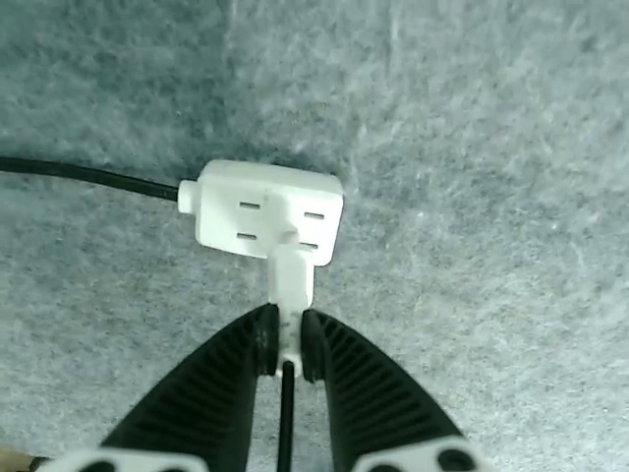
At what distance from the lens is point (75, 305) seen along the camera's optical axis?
187 mm

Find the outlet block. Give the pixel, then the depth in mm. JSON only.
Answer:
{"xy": [265, 211], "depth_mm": 152}

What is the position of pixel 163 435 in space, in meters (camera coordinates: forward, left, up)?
(0.081, 0.030, -0.036)

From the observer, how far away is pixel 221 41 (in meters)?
0.138

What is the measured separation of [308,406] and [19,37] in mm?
190

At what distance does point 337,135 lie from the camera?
0.499 feet

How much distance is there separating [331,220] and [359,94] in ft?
0.140

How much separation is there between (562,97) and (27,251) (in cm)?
20.4

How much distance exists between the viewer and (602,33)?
13.9cm

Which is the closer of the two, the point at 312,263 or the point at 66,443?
the point at 312,263

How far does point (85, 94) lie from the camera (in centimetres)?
14.5

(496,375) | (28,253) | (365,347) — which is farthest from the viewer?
(496,375)

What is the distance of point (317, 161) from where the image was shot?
0.156m

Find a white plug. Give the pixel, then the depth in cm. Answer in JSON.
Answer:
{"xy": [292, 274], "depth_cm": 13.4}

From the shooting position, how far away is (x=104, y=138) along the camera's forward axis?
5.97 inches

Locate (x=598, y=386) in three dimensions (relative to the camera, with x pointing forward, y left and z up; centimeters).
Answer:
(22.0, -13.5, -7.5)

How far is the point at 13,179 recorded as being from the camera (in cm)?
15.8

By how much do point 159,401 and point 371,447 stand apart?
4.2cm

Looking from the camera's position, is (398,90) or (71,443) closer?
(398,90)
